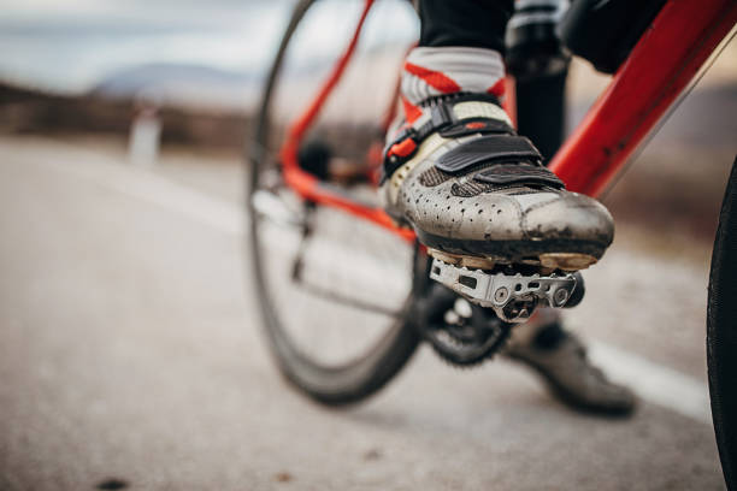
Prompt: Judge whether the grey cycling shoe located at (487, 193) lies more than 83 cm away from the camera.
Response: Nope.

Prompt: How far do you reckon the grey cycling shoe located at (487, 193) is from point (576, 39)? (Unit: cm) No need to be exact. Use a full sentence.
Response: distance from the grey cycling shoe located at (487, 193) to point (576, 39) is roughly 16 cm

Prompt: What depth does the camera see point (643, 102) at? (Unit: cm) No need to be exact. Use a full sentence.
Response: By my estimate, point (643, 102) is 56 cm from the camera.

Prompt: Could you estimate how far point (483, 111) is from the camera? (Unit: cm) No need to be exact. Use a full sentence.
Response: Point (483, 111) sits 59 cm from the camera.

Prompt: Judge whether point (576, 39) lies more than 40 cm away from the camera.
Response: Yep.

